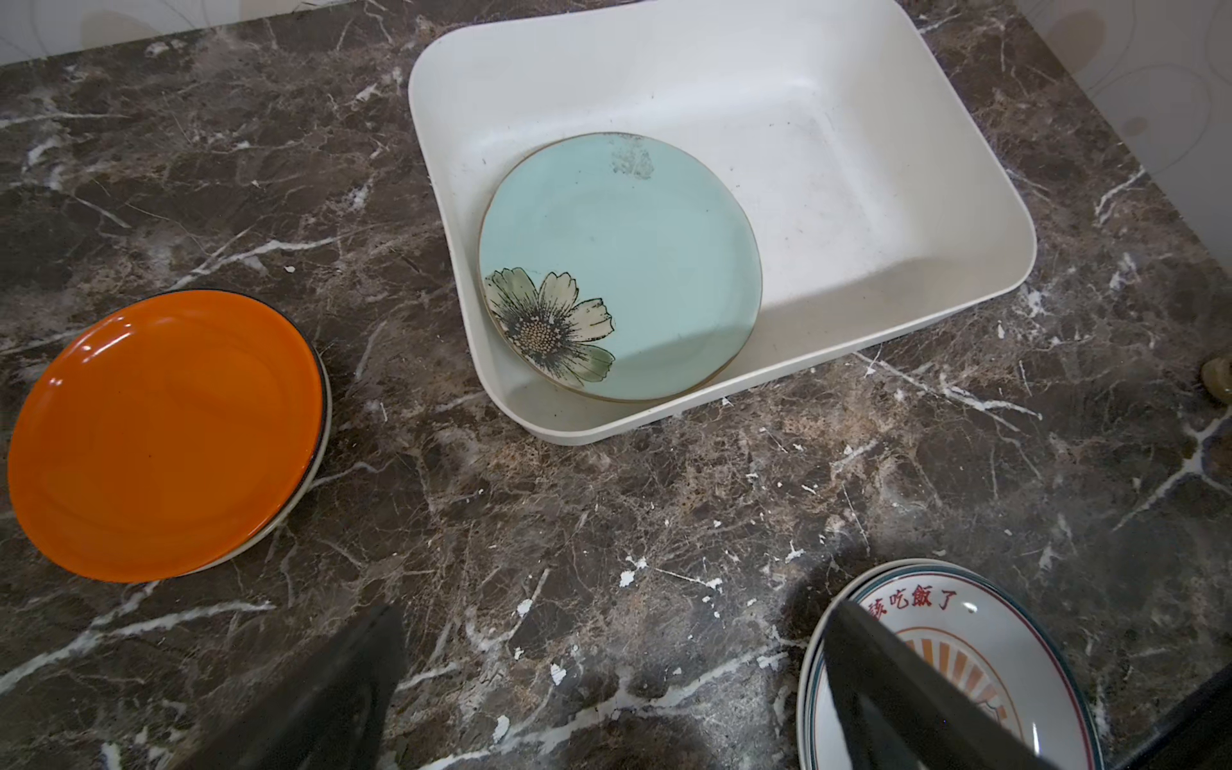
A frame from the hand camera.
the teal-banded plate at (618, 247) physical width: 19.1 cm
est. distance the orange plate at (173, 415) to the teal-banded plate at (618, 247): 28.8 cm
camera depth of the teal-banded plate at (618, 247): 31.0 cm
